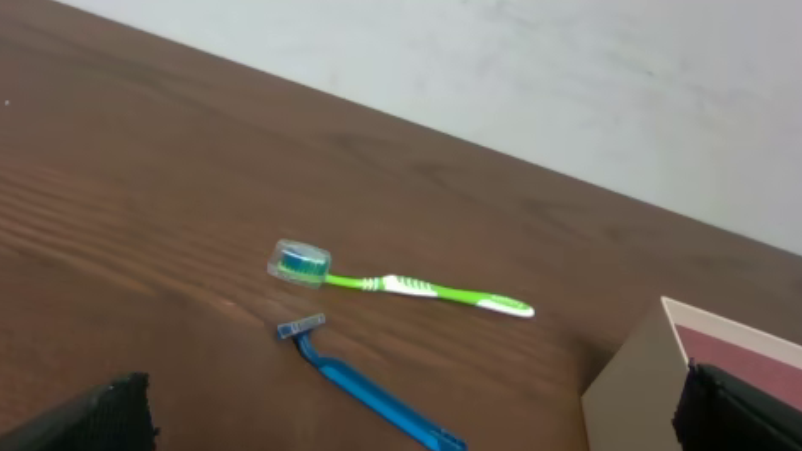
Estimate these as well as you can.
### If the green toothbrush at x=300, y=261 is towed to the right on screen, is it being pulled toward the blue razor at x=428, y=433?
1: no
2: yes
2

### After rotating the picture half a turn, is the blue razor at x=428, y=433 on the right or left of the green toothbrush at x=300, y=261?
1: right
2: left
2

